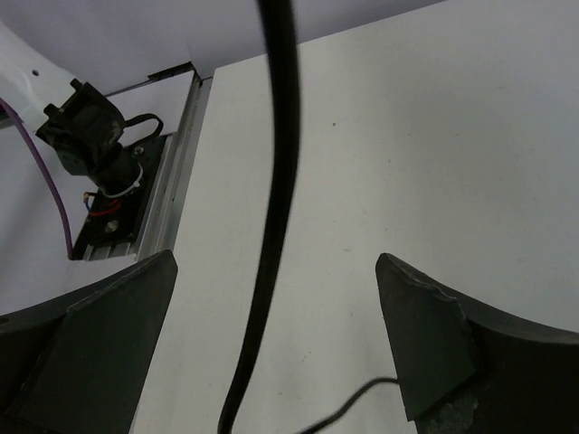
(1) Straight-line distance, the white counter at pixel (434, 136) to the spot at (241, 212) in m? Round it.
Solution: 0.24
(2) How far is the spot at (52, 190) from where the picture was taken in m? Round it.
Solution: 0.44
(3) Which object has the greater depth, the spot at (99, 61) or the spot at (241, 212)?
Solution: spot at (99, 61)
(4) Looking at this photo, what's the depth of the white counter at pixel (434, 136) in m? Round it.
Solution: 0.41
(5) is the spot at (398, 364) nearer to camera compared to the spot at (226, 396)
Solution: Yes.
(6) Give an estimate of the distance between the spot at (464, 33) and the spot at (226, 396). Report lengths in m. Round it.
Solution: 0.57
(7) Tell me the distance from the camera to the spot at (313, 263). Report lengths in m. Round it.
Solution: 0.35
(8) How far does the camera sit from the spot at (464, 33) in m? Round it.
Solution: 0.51
